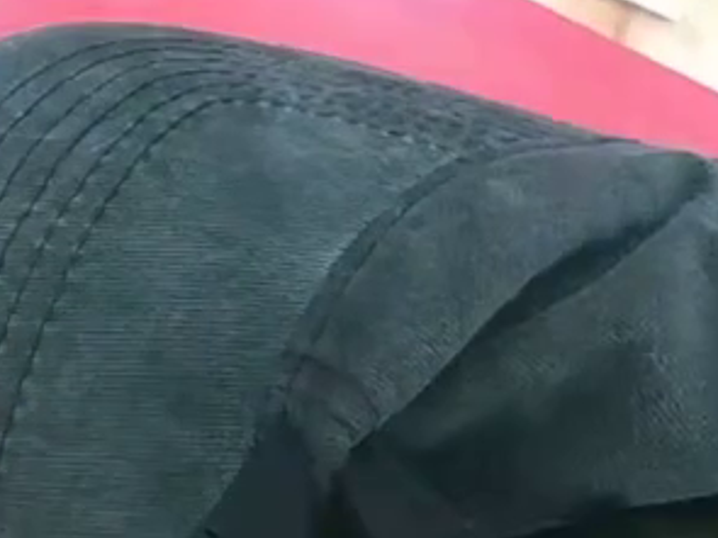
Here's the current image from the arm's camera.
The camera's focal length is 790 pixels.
- The spot at pixel x=191, y=337 — depth?
- approximately 4.2 in
- Need the closer of the spot at pixel x=412, y=62 and the spot at pixel x=212, y=230 to the camera.
- the spot at pixel x=212, y=230
- How far does the spot at pixel x=551, y=159 lie from the point of view of this shot?
- approximately 4.7 in
- What distance is the spot at pixel x=592, y=385 from the camera at?
- approximately 4.2 in
- Is the camera more than 2 in away from the spot at pixel x=646, y=405?
- yes
- I want to know how far the spot at pixel x=283, y=86 is from the camera.
- approximately 4.9 in
- Judging from the image, how far is the spot at pixel x=592, y=385 from the spot at pixel x=412, y=62?
- approximately 6.4 in
